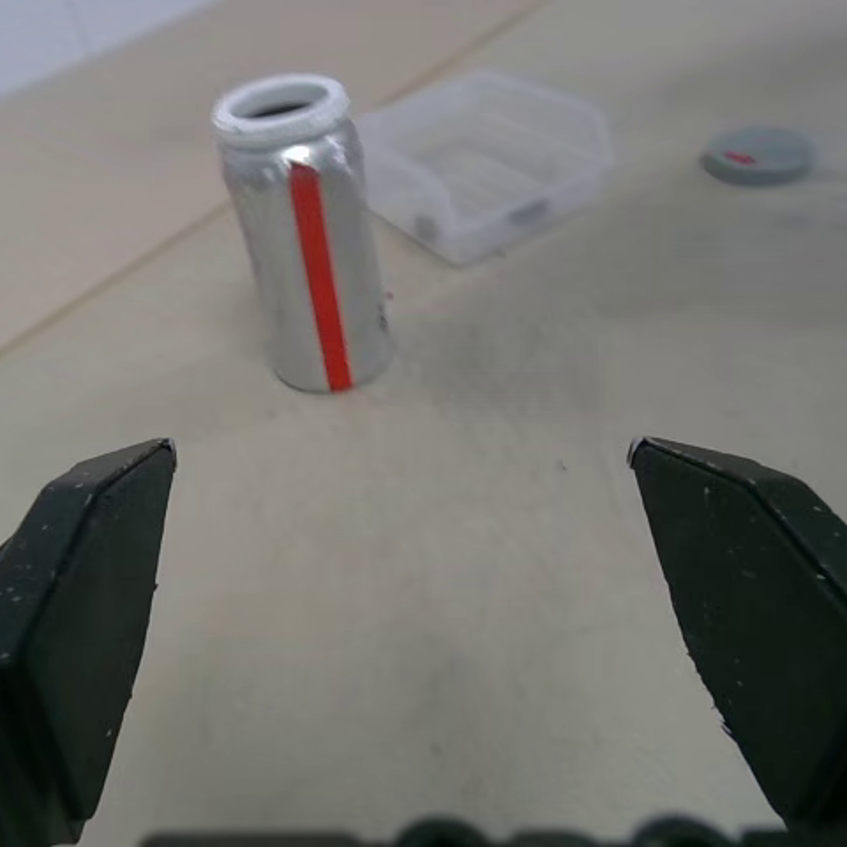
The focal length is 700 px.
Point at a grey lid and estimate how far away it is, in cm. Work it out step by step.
Location: (754, 154)
Opposite edges: (703, 157), (812, 157)
Apparent span = 812 − 703 = 109 px
Actual span ≈ 5.2 cm
Distance from the camera = focal length × actual span / apparent span = 700 × 5.2 / 109 = 33.4 cm
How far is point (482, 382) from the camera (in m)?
0.27
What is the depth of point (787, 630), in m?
0.07
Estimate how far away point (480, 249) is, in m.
0.32
